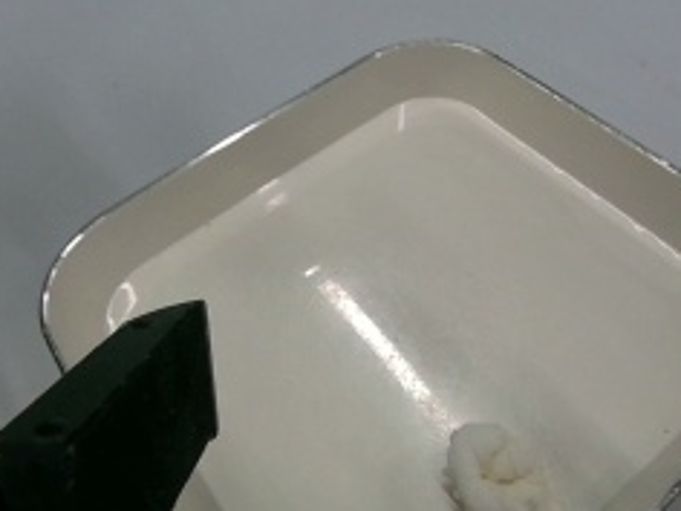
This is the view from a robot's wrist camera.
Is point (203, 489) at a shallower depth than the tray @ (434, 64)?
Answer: yep
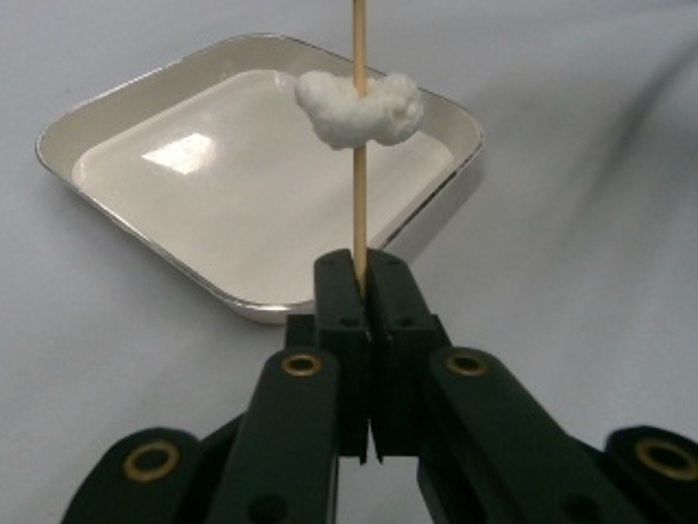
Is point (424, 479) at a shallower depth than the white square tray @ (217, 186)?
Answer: yep
